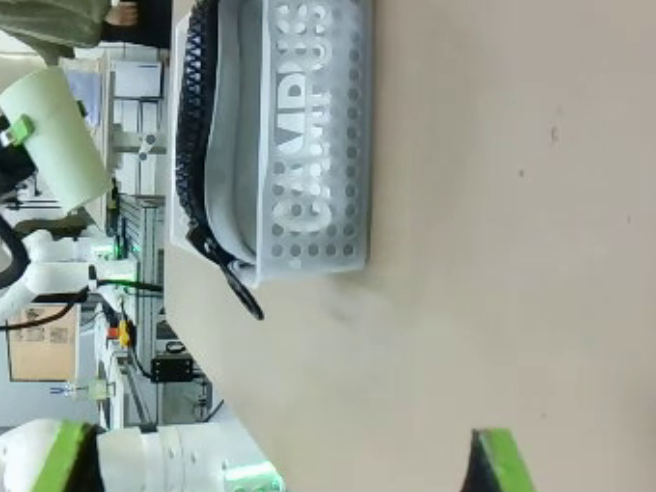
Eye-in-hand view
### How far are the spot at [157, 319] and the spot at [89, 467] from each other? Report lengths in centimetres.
218.8

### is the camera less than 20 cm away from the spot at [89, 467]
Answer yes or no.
Yes.

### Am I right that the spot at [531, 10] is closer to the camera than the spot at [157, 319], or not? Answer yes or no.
Yes.

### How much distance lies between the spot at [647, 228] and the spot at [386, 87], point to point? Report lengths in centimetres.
21.8

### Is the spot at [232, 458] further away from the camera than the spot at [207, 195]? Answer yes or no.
Yes.

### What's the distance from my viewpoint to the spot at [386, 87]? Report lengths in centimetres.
41.5

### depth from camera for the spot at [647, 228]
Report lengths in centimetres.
23.2

